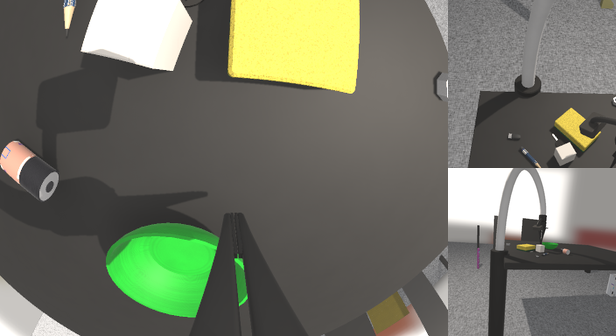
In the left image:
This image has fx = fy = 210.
checking depth order, the battery at pixel x=30, y=171 or the block at pixel x=138, y=31 nearer the camera?
1) the block
2) the battery
-> 1)
At what distance from the camera does the bowl at pixel x=167, y=267 appear?
1) 3.4 inches
2) 7.5 inches
-> 2)
How far is the nut at pixel x=441, y=88 from where the picture was taken?
1) 1.9 inches
2) 4.2 inches
-> 2)
How much farther off is the spot at pixel x=369, y=233 than the spot at pixel x=166, y=62?
1) 1.6 inches
2) 0.7 inches
3) 7.1 inches
4) 3.3 inches
-> 4)
Is the spot at pixel x=96, y=299 more than 20 inches from where the picture was taken?
1) Yes
2) No
-> 2)
